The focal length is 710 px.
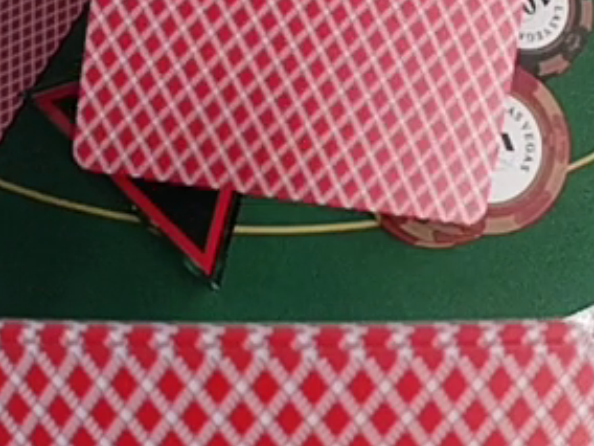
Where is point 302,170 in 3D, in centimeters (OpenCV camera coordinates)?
(0.1, -0.8, 10.3)

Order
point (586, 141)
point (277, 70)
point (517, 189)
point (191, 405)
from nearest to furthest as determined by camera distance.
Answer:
1. point (191, 405)
2. point (277, 70)
3. point (517, 189)
4. point (586, 141)

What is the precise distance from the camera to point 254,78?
0.327 feet

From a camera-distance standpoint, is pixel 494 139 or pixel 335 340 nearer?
pixel 335 340

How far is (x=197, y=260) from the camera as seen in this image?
16.6cm

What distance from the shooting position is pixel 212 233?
0.542ft

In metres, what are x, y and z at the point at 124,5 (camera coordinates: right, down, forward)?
(-0.024, -0.031, 0.096)

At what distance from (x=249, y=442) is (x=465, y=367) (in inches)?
0.74

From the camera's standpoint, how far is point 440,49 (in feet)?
0.324

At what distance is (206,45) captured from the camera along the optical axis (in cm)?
9.8

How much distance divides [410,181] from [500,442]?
54 millimetres

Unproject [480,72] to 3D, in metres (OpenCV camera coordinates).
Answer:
(0.027, -0.022, 0.100)

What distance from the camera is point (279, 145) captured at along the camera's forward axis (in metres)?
0.102

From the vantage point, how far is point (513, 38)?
99 mm

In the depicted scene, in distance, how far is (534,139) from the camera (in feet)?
0.518

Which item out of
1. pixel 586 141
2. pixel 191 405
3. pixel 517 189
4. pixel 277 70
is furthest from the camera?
pixel 586 141

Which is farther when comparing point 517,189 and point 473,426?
point 517,189

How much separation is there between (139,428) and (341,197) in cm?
5.6

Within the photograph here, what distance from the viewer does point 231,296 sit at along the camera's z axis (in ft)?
0.580

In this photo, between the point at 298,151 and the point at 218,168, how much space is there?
12 millimetres

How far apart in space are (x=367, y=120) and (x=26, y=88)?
10.7 cm

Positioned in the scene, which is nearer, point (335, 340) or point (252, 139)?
point (335, 340)
